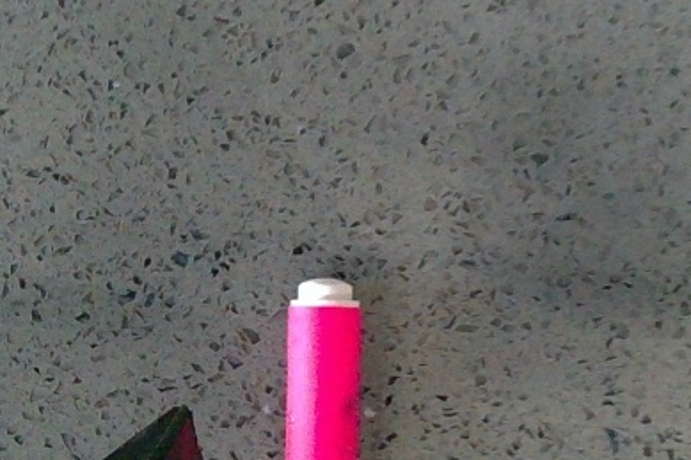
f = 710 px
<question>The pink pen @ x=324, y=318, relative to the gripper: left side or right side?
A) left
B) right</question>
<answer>A</answer>
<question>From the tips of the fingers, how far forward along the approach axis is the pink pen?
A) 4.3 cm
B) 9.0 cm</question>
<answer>A</answer>
